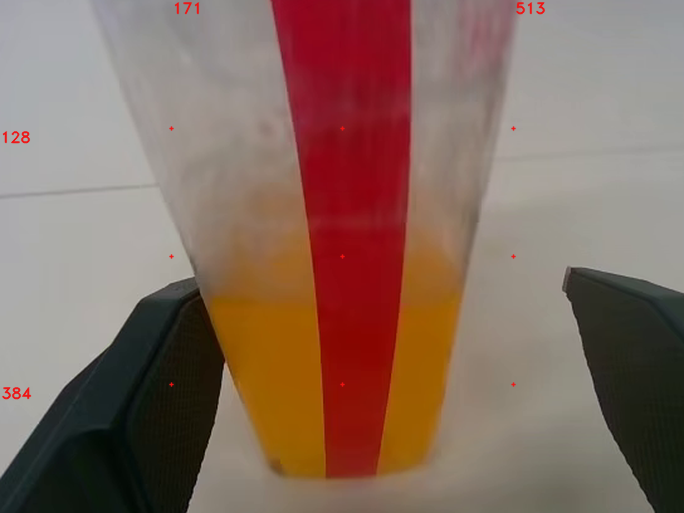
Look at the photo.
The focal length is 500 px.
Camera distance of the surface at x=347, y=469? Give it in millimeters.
roughly 109 millimeters
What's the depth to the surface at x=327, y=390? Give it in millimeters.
roughly 84 millimeters
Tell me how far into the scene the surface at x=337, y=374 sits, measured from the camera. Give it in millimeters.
roughly 81 millimeters
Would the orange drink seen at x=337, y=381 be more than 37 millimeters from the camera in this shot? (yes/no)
yes
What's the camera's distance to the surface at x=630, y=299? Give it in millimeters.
roughly 78 millimeters
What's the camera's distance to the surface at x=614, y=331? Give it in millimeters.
roughly 82 millimeters
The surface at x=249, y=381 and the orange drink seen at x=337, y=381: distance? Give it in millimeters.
roughly 15 millimeters
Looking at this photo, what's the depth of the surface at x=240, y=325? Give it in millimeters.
roughly 74 millimeters
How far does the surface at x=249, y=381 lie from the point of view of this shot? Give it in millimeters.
roughly 85 millimeters
